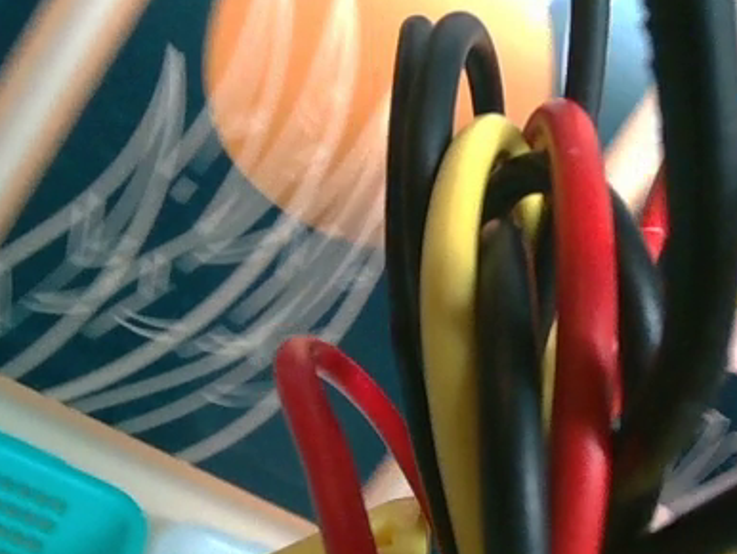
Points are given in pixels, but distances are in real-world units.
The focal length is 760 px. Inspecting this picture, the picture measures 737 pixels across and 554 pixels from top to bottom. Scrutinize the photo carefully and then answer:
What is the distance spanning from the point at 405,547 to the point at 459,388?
26 millimetres

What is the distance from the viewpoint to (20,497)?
0.48m

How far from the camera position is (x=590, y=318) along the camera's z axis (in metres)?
0.06

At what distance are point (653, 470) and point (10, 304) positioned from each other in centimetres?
52.3

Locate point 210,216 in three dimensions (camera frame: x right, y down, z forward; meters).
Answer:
(-0.102, -0.040, 0.513)

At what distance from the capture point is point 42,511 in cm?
48.7

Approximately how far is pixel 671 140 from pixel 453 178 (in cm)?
2.4

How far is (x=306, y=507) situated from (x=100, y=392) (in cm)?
17.1

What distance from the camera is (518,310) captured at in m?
0.06

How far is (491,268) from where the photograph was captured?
65mm

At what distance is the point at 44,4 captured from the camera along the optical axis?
46.7cm

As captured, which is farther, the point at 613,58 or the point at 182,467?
the point at 182,467

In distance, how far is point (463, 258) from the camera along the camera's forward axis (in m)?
0.07

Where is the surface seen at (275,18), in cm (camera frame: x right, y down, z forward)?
(-5.7, -16.2, 48.0)

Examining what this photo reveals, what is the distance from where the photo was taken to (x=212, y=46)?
481mm

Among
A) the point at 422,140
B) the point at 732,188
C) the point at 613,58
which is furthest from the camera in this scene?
the point at 613,58

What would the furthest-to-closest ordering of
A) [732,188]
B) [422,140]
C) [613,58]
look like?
[613,58] → [422,140] → [732,188]

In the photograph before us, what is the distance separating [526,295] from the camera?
0.208ft

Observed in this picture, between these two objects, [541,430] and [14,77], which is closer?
[541,430]

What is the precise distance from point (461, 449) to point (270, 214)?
46.1 cm

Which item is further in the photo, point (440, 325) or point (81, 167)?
point (81, 167)

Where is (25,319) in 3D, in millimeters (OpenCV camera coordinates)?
(-222, 28, 521)
